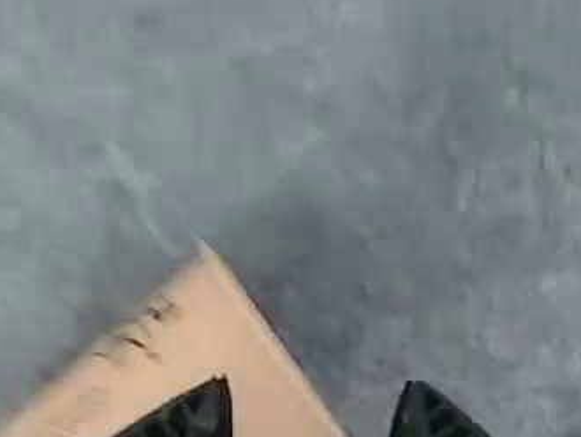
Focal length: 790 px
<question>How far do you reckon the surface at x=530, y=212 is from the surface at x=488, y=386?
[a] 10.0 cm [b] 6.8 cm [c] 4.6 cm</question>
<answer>[b]</answer>
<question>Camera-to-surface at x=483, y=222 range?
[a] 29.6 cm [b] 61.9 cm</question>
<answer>[a]</answer>
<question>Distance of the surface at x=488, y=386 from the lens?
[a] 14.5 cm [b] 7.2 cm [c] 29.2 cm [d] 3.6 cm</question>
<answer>[c]</answer>
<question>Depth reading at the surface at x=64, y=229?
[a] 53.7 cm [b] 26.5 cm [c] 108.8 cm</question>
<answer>[b]</answer>
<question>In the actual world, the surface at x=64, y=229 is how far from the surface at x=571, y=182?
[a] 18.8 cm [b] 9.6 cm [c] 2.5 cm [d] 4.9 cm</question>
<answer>[a]</answer>
